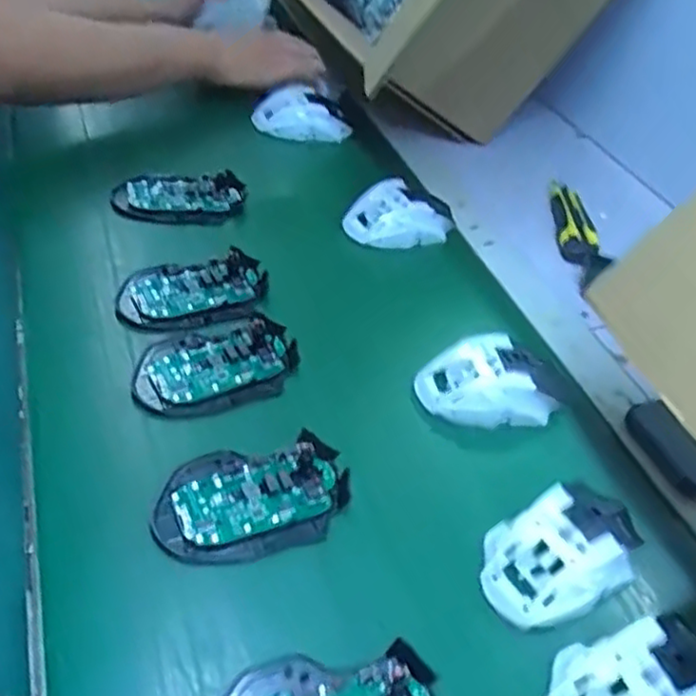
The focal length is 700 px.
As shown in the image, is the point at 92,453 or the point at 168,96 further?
the point at 168,96

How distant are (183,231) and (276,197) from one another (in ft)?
0.372

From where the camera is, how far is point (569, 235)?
70.5 centimetres

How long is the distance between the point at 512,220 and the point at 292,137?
26.8 cm

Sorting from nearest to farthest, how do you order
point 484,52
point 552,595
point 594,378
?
point 552,595 → point 594,378 → point 484,52

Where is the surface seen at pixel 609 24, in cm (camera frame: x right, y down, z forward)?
(30.7, -38.1, 81.9)

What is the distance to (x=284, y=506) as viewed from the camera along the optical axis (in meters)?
0.419

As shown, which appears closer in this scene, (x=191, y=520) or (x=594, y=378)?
(x=191, y=520)

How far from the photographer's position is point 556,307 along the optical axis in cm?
63.3

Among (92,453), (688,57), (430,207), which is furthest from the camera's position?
(688,57)

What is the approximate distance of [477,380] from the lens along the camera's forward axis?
0.499 m

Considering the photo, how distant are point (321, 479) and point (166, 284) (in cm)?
21.5

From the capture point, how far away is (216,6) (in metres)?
0.881

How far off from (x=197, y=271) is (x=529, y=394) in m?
0.277

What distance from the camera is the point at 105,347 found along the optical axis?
50.4 cm

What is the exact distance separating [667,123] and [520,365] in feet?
1.879

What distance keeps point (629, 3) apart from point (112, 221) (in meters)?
0.635

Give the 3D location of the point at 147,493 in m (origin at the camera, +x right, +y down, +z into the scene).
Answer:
(-0.120, 0.088, 0.419)

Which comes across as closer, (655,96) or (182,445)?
(182,445)

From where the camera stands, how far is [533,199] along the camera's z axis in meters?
0.830

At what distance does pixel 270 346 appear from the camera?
51.5cm

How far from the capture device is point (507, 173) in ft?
2.814

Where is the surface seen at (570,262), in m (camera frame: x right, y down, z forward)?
(0.223, -0.085, 0.696)
